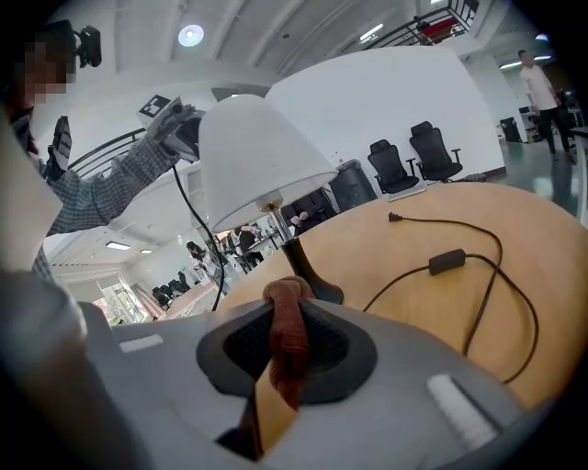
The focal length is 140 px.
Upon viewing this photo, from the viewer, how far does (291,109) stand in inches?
89.12

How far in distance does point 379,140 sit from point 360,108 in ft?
2.02

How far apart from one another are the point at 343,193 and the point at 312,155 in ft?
6.89

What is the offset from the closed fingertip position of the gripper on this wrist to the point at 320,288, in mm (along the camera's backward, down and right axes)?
(-111, 44, 53)

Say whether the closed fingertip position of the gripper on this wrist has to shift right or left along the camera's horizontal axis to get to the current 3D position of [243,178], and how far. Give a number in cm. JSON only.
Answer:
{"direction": "left", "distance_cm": 3.6}

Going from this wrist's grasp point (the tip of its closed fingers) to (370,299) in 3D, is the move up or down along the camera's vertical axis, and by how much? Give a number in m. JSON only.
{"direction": "down", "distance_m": 0.051}

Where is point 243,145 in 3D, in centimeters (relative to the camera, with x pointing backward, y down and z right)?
(-11.8, -8.3, -4.8)

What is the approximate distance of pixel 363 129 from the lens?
5.798 ft

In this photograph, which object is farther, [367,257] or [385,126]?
[385,126]

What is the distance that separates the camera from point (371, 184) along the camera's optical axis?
201.7 cm

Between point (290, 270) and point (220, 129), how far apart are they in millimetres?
387

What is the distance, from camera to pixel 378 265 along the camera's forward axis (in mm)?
236

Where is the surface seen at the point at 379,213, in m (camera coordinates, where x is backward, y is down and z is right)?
(-0.446, -0.063, 0.313)

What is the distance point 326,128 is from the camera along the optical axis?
81.69 inches

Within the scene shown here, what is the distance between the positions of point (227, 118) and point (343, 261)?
34.2 cm

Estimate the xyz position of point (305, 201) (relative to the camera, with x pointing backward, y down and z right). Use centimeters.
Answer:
(-161.3, -34.9, 15.2)

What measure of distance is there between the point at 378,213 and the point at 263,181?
1.581ft

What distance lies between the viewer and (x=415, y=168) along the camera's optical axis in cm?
145.1

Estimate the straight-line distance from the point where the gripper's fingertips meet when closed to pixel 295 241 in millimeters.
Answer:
113

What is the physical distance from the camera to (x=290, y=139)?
12.5 centimetres

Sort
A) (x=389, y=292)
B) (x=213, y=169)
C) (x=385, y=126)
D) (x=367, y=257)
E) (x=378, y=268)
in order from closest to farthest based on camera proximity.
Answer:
(x=213, y=169), (x=389, y=292), (x=378, y=268), (x=367, y=257), (x=385, y=126)

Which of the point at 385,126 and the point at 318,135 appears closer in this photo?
the point at 385,126

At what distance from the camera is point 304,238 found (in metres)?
0.67

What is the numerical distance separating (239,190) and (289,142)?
6.9cm

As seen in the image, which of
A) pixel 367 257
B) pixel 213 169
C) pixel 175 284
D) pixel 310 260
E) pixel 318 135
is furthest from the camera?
pixel 175 284

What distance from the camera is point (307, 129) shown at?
228.4cm

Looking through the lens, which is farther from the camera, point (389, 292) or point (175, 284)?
point (175, 284)
